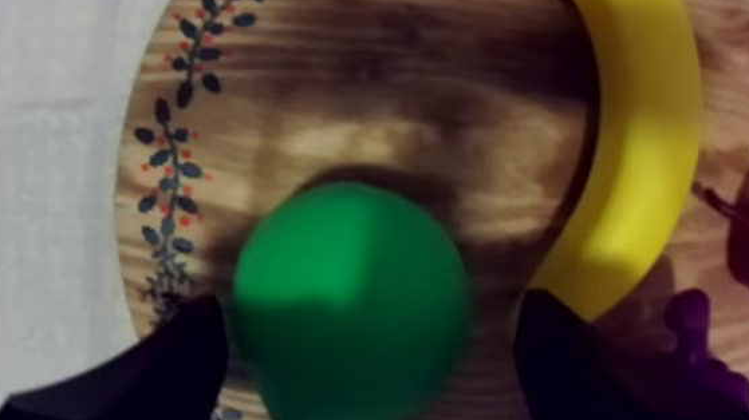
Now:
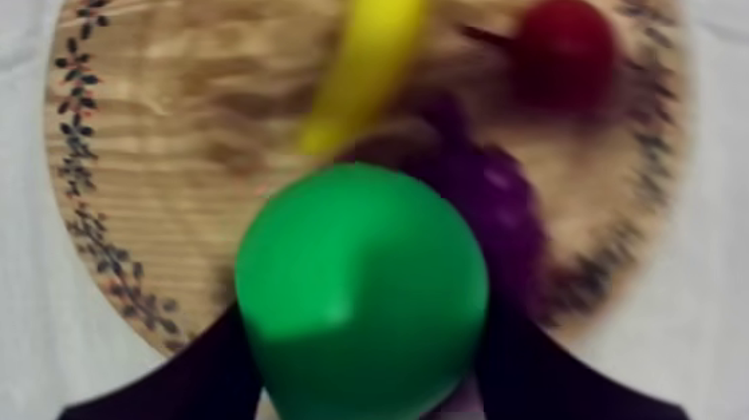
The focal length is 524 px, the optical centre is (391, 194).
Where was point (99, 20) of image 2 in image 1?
[207, 81]
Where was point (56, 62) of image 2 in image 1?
[137, 132]
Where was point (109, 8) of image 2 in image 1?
[222, 65]
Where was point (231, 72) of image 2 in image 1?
[406, 197]
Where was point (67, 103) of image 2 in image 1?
[153, 198]
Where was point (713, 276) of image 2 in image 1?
out of view
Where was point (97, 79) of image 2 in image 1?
[199, 172]
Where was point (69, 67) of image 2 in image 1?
[156, 145]
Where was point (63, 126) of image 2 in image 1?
[147, 230]
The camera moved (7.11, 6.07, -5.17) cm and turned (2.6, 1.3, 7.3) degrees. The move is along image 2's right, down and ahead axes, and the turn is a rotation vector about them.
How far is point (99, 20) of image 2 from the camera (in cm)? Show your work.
Same point in image 1: (207, 81)
Lens distortion: too large to triangulate
Depth ≈ 20.6 cm
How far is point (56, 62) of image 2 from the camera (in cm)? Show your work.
Same point in image 1: (137, 132)
Lens distortion: too large to triangulate
Depth ≈ 20.4 cm
